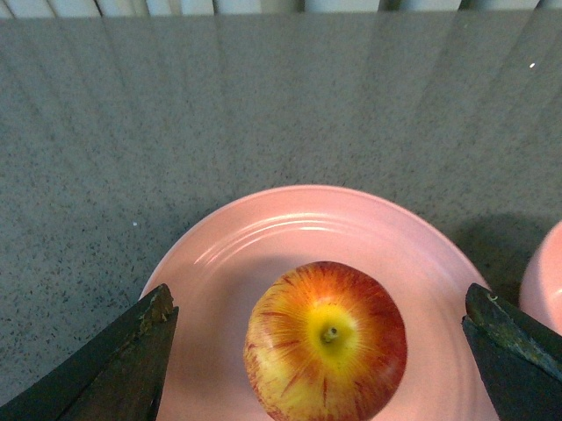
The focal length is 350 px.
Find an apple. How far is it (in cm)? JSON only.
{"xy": [327, 348], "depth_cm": 13.2}
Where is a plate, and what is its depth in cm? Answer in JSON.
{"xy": [221, 267], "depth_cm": 21.3}
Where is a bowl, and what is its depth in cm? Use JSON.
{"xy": [541, 285], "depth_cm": 16.4}
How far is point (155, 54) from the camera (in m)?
0.393
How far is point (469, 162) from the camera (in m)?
0.295
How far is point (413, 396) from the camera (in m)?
0.179
